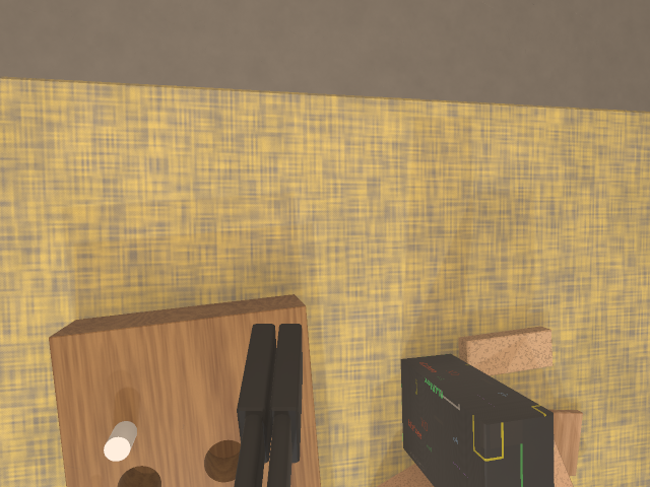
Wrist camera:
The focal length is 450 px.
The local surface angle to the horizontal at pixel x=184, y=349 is 0°.
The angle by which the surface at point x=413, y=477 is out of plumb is 0°.
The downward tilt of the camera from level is 77°.
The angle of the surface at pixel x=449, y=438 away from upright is 0°.
